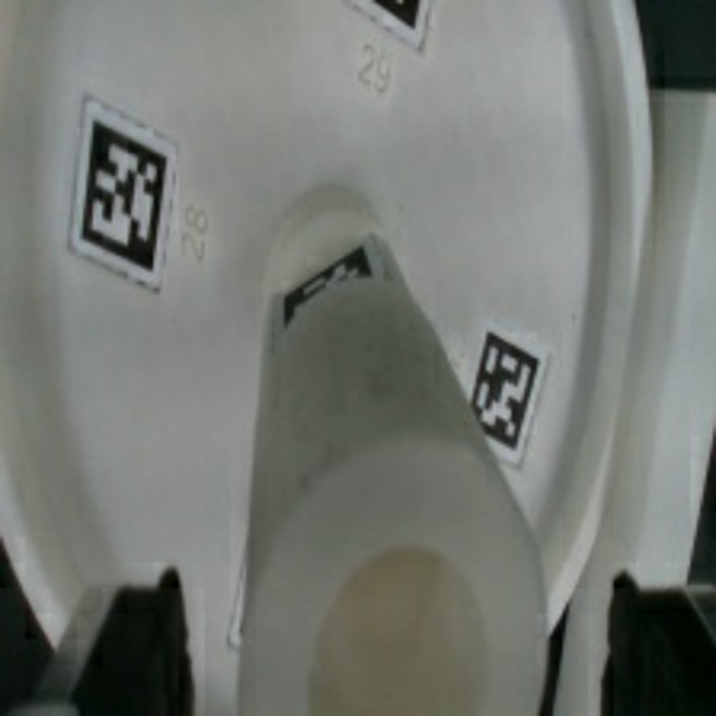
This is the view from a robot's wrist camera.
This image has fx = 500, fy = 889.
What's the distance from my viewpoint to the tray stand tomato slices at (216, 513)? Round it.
not visible
